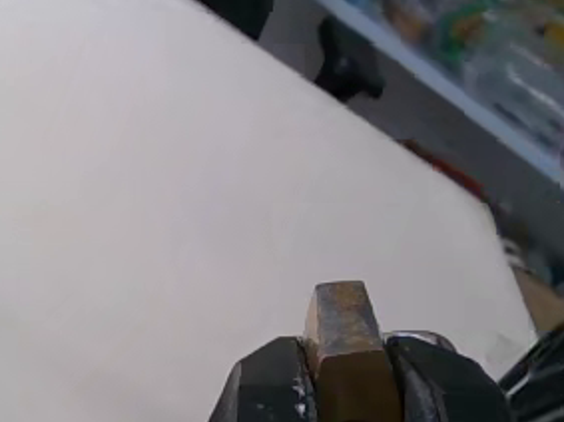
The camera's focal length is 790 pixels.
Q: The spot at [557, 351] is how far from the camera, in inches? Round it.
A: 7in from the camera.
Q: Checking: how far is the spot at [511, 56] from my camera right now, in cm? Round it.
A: Close to 139cm.
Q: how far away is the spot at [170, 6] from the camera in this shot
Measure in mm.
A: Close to 544mm.
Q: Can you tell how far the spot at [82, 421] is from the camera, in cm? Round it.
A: Approximately 21cm.
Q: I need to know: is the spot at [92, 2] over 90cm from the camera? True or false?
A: False
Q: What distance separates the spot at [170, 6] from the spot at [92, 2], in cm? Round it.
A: My estimate is 9cm.
